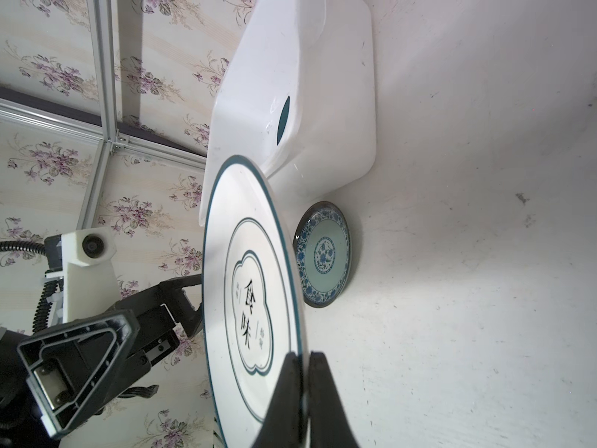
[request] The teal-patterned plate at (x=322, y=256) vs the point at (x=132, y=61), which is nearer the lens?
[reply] The teal-patterned plate at (x=322, y=256).
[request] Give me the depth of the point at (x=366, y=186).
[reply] Roughly 13.6 in from the viewpoint.
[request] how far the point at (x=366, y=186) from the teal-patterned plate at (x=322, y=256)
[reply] Just about 4.9 in.
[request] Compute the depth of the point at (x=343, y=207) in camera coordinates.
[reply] It's roughly 15.1 in from the lens.
